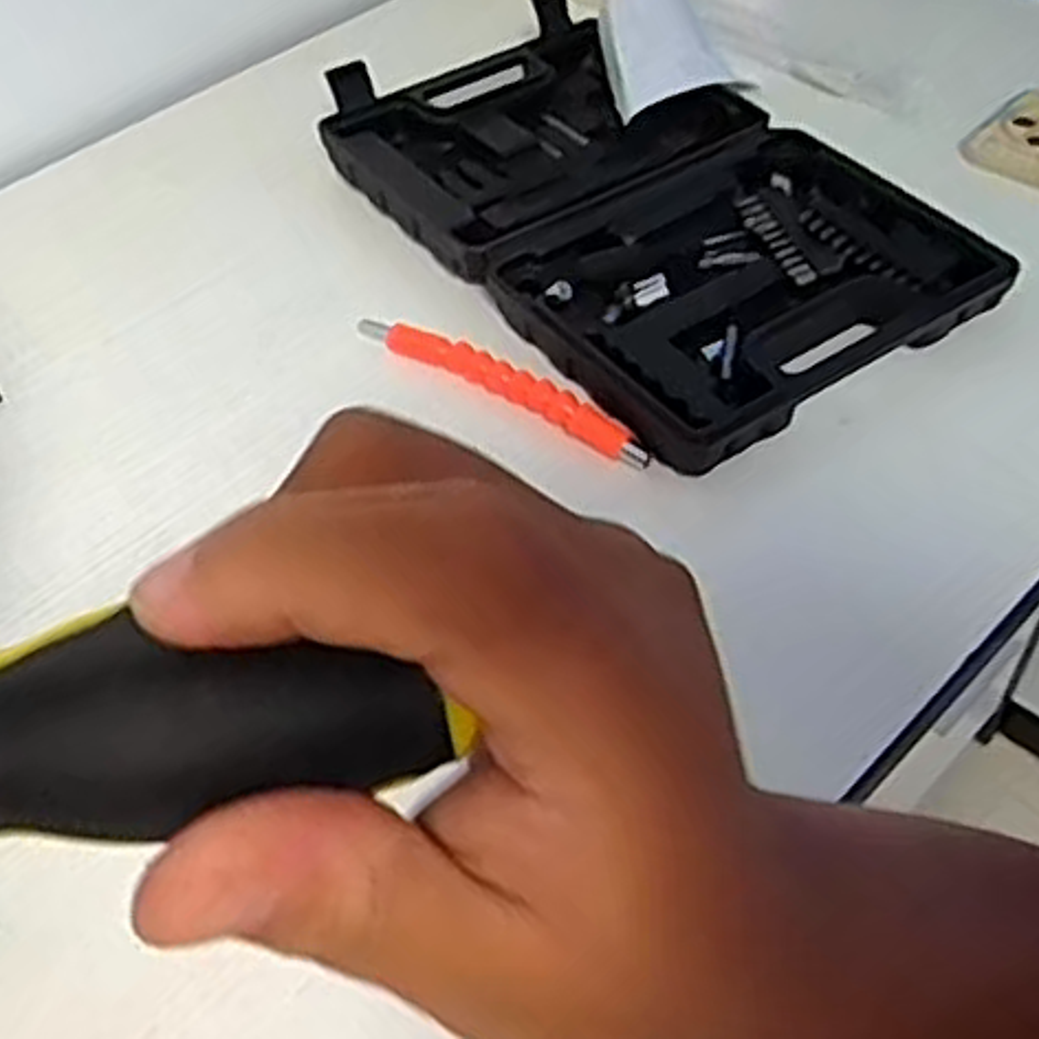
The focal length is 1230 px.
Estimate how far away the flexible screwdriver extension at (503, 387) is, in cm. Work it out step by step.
Edges: (364, 319), (649, 458)
True size ≈ 15.1 cm
Size in pixels = √((649 − 364)² + (458 − 319)²) = 317 px
Distance from the camera = focal length × true size / size in pixels = 1230 × 15.1 / 317 = 58.6 cm
